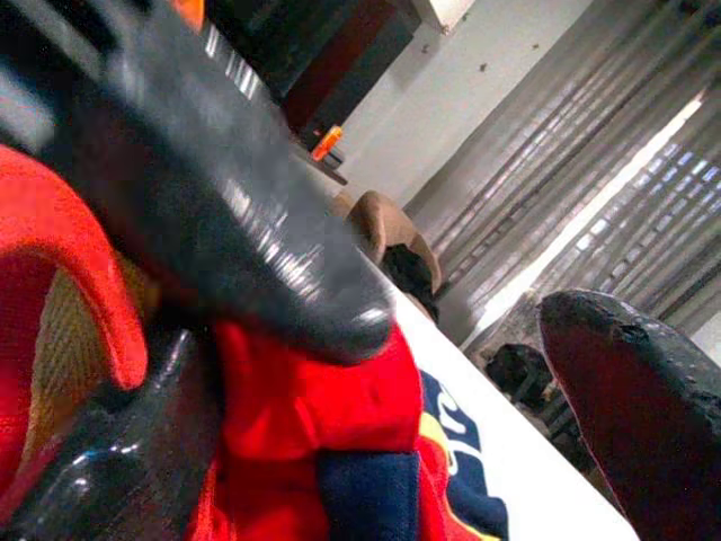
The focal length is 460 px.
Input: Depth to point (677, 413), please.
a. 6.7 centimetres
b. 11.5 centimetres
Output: a. 6.7 centimetres
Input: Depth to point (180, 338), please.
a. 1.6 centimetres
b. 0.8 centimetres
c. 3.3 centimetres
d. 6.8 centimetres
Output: d. 6.8 centimetres
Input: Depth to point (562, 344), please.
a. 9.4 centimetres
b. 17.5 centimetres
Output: a. 9.4 centimetres
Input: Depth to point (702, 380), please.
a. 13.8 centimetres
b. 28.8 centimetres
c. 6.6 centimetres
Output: c. 6.6 centimetres
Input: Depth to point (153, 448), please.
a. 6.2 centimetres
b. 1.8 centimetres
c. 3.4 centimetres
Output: a. 6.2 centimetres
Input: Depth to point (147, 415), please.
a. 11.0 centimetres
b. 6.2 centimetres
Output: b. 6.2 centimetres
